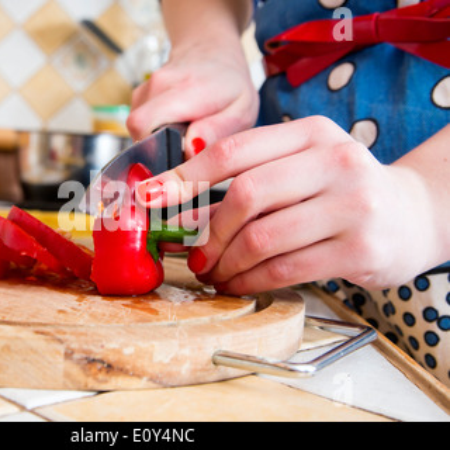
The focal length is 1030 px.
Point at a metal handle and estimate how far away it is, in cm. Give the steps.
Position in the image: (303, 367)
Edge pixels: (215, 364), (376, 335)
Apparent size = √((376 − 215)² + (364 − 335)²) = 164 px
True size ≈ 7.9 cm
Depth = focal length × true size ÷ apparent size = 1030 × 7.9 ÷ 164 = 49.6 cm
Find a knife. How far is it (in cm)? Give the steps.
Position in the image: (139, 152)
Edge pixels: (80, 208), (187, 127)
Apparent size = √((187 − 80)² + (208 − 127)²) = 134 px
True size ≈ 8.3 cm
Depth = focal length × true size ÷ apparent size = 1030 × 8.3 ÷ 134 = 63.8 cm
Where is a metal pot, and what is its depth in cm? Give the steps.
Position in the image: (62, 165)
Edge pixels: (21, 183), (128, 138)
Apparent size = √((128 − 21)² + (183 − 138)²) = 116 px
True size ≈ 15.9 cm
Depth = focal length × true size ÷ apparent size = 1030 × 15.9 ÷ 116 = 141.2 cm
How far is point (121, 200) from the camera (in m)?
0.62
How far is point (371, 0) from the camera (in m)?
0.71
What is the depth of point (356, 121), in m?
0.72
